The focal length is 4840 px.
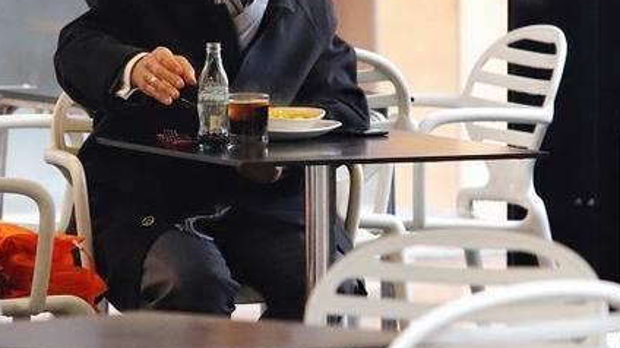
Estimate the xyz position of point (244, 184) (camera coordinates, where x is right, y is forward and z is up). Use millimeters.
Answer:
(-140, 10442, -24)

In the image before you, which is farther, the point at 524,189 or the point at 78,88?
the point at 524,189

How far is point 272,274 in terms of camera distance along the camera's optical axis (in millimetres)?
10379

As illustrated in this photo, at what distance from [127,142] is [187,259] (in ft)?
1.36

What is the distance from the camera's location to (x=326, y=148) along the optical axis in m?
9.45

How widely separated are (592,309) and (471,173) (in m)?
11.8

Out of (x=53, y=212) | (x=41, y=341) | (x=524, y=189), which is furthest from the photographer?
(x=524, y=189)

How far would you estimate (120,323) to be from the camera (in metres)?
6.89

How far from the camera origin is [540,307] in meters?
6.94

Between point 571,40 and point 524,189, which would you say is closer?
point 524,189

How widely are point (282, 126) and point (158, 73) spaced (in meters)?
0.31

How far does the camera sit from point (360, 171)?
11.1m

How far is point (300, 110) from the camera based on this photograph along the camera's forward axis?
33.0 ft

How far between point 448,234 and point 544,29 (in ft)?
22.8

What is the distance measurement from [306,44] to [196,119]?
1.18 ft

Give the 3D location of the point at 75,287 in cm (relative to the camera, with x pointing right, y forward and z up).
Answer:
(-49, 1013, -24)

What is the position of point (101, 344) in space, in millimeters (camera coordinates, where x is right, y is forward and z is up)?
(-274, 6378, -224)

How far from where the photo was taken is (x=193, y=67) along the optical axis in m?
10.4

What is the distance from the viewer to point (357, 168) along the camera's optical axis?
10992 millimetres

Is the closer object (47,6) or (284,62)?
(284,62)

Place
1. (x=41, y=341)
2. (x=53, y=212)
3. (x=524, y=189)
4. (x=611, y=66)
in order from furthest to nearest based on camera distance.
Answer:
(x=611, y=66), (x=524, y=189), (x=53, y=212), (x=41, y=341)

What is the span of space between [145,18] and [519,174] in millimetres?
2857

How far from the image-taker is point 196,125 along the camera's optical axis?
10.3 m
